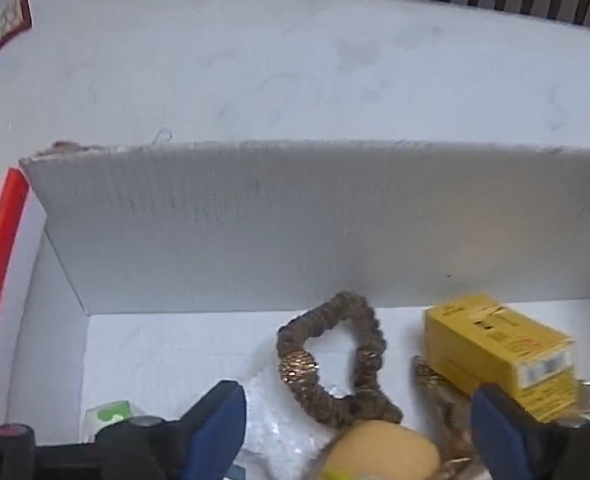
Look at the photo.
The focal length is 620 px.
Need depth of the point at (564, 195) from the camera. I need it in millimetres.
Close to 238 millimetres.
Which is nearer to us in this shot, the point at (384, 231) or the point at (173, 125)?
Looks like the point at (384, 231).
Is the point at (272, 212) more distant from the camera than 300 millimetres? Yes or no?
no
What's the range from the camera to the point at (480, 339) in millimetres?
Its depth is about 232 millimetres.
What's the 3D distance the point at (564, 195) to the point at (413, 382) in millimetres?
It's about 110 millimetres.
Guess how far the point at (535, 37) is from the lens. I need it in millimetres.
Its depth is about 451 millimetres.
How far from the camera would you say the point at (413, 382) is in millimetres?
I'd estimate 277 millimetres.
